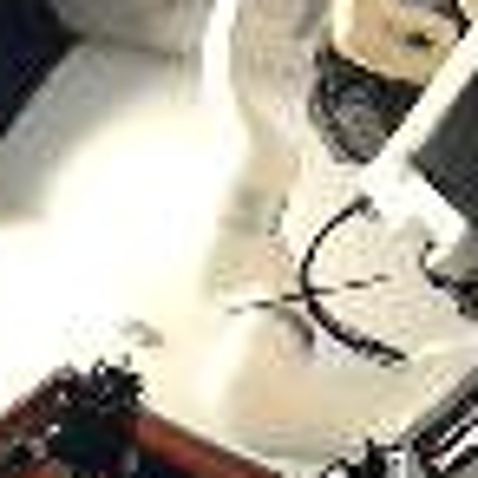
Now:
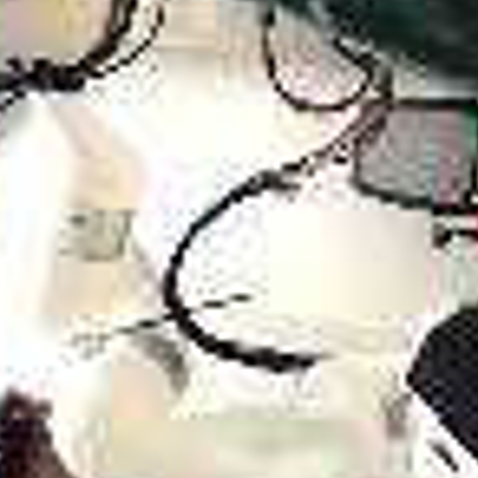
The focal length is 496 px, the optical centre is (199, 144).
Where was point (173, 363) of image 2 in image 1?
[305, 334]
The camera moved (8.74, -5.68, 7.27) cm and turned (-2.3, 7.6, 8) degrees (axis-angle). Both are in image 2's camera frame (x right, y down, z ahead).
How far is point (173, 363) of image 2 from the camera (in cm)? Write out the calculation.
In image 1: (305, 334)
Lens distortion: too large to triangulate
Depth: about 45.6 cm
